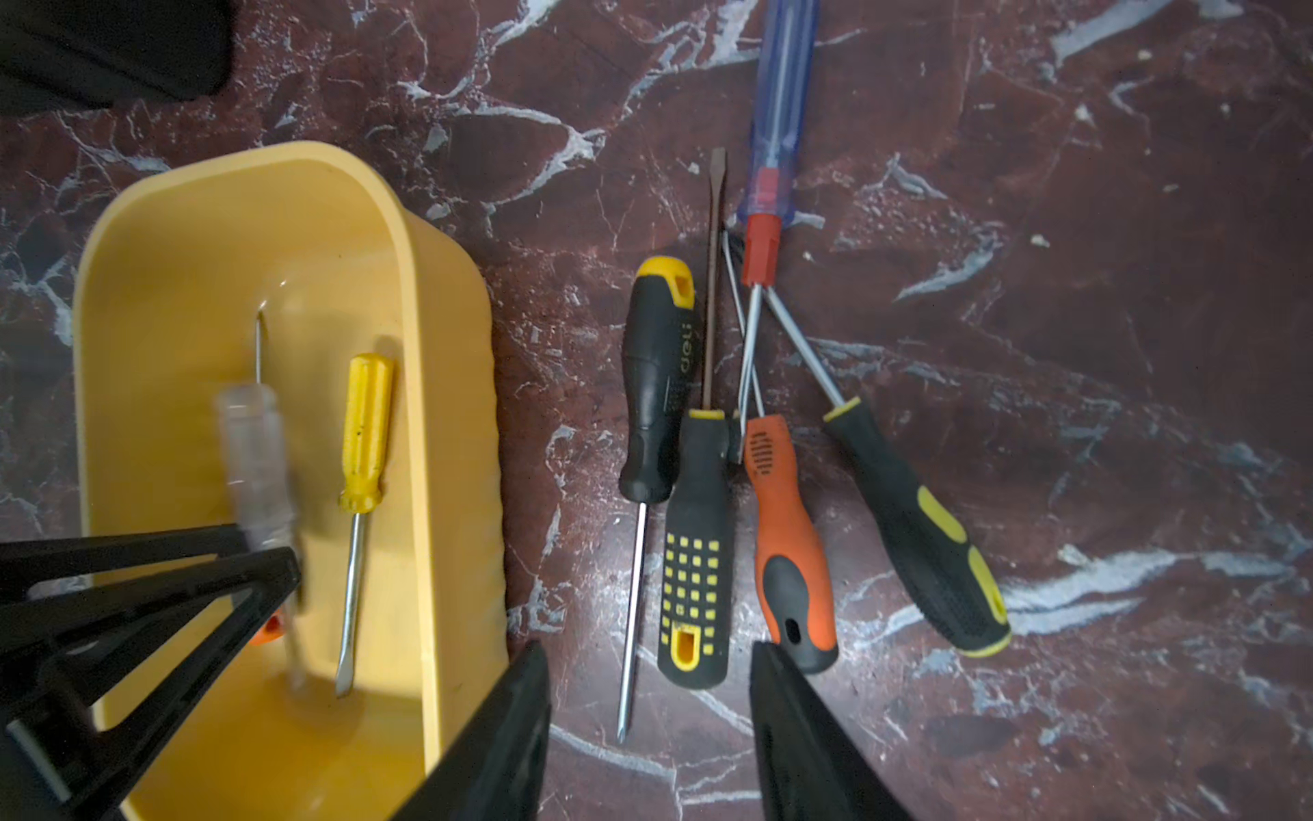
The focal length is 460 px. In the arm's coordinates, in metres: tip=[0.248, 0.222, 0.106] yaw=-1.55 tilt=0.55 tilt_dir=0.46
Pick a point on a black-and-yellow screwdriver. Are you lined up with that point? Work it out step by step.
Black-and-yellow screwdriver: pixel (699, 517)
Spot straight below the gripper: (698, 563)
Offset right in the image ≈ 0.000 m
Offset up in the image ≈ 0.015 m
Image right, in the arm's axes = (cos(yaw), sin(yaw)) = (cos(-1.55), sin(-1.55)) = (0.021, -1.000)
Image up, in the arm's axes = (-sin(yaw), cos(yaw)) = (1.000, 0.021)
Move = offset right * image right + offset up * image up = 0.000 * (0.021, -1.000) + 0.015 * (1.000, 0.021) = (0.015, 0.000) m
Goal = tip + move = (0.248, 0.222) + (0.015, 0.000) = (0.263, 0.222) m
Distance to move = sqrt(0.015^2 + 0.000^2) = 0.015 m
Lined up (within 0.02 m)? 0.015 < 0.02, so yes
